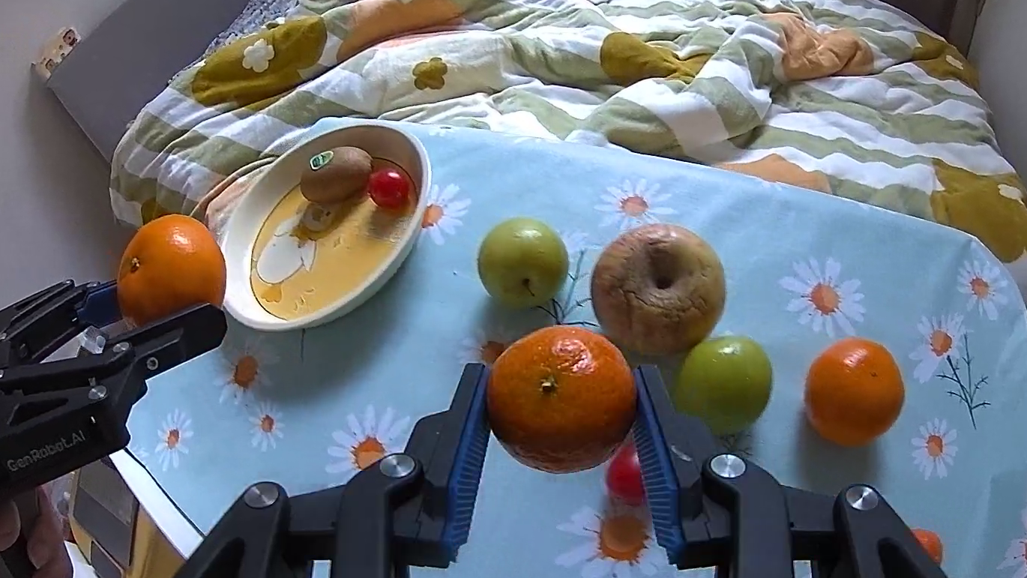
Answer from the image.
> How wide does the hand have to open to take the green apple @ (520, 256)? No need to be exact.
5 centimetres.
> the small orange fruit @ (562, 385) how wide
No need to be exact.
3 centimetres.
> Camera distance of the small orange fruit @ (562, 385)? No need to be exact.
10 centimetres.
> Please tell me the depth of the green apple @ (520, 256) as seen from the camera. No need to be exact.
26 centimetres.
